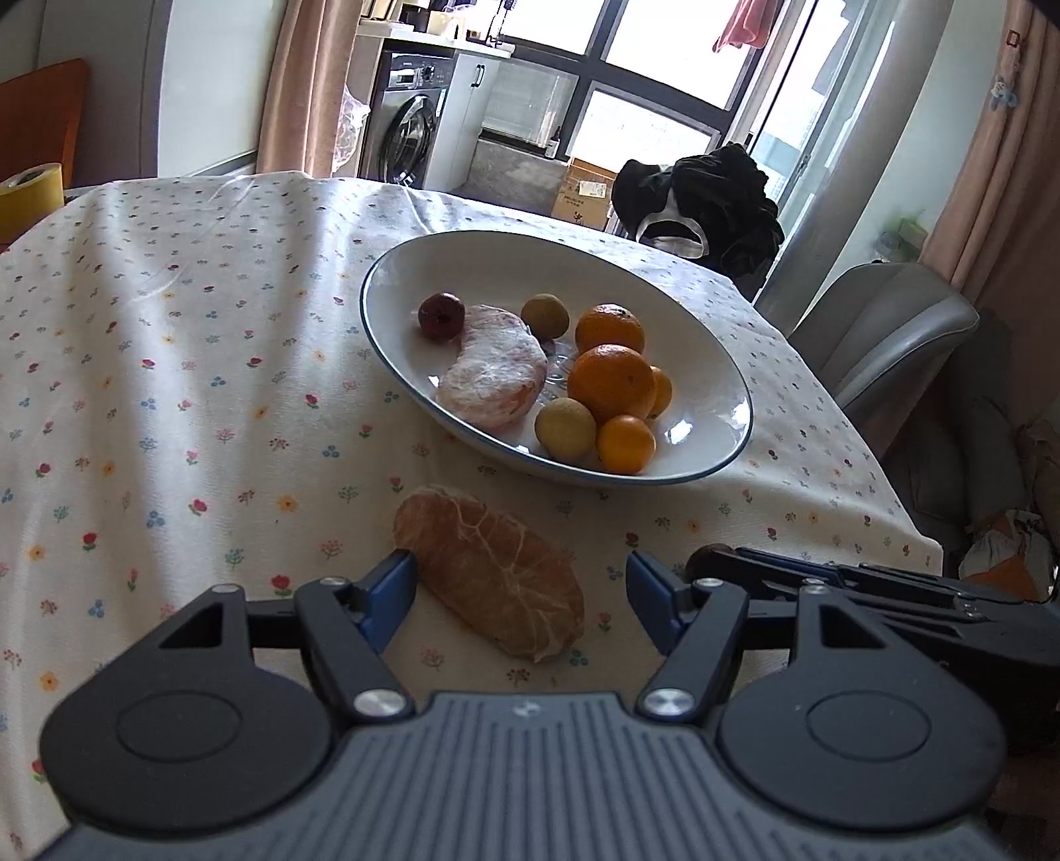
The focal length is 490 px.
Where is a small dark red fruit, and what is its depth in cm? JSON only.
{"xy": [439, 315], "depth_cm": 24.1}
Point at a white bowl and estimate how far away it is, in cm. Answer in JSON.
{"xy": [704, 428], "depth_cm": 24.1}
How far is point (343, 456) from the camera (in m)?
0.19
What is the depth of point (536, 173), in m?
2.54
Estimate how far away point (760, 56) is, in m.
1.71
